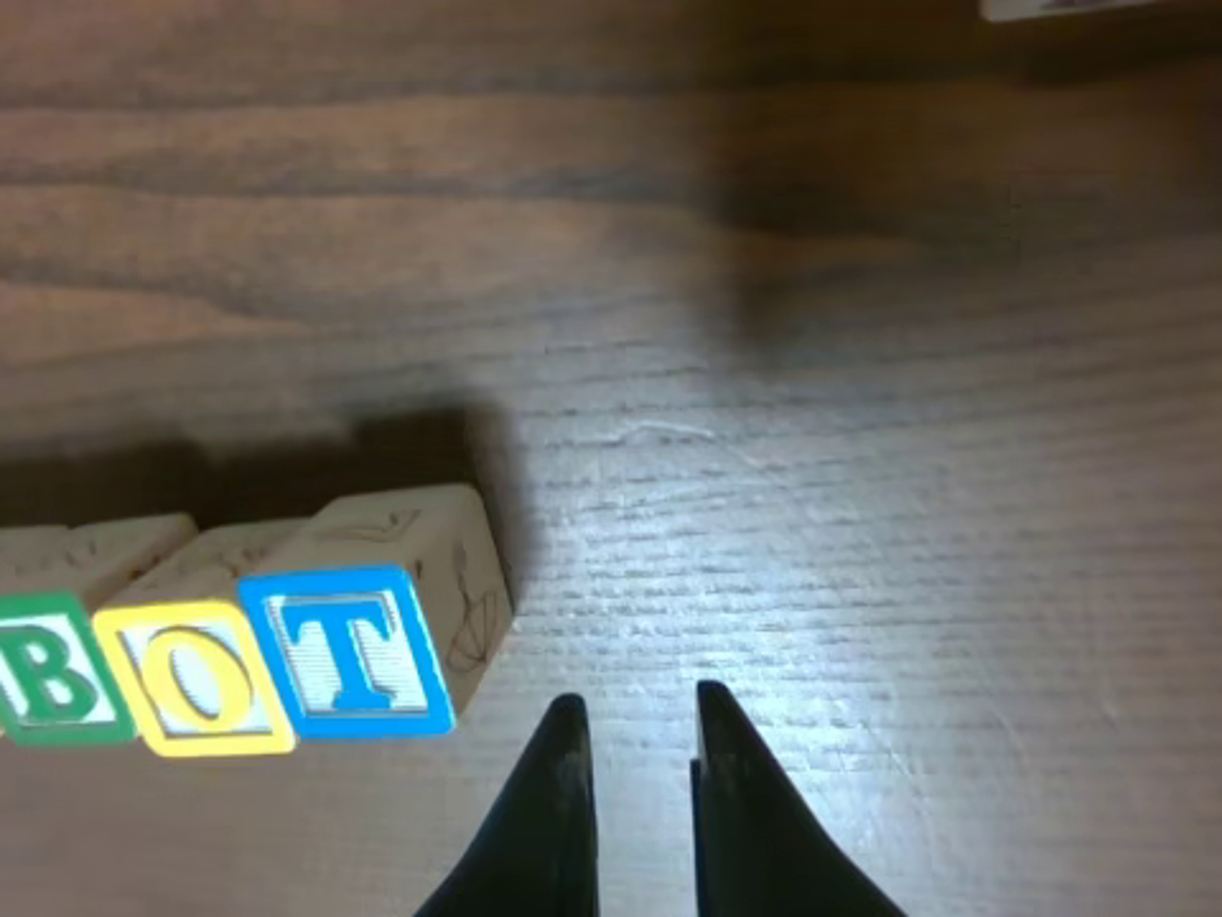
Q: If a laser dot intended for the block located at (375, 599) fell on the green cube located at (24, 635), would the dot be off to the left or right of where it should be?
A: left
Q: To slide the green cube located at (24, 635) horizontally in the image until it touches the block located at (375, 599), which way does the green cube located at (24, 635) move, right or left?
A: right
